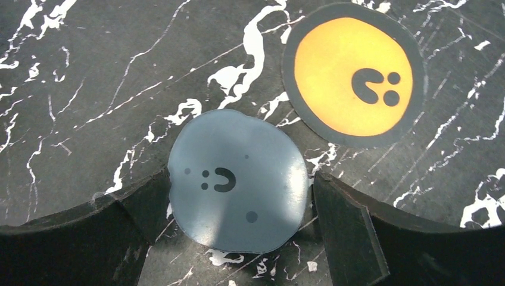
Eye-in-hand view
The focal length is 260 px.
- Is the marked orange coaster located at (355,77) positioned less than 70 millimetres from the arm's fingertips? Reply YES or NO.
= NO.
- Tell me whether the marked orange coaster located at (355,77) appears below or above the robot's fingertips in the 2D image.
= Above.
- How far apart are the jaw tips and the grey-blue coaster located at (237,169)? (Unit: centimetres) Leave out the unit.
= 0.4
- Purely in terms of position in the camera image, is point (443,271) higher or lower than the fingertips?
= Lower.
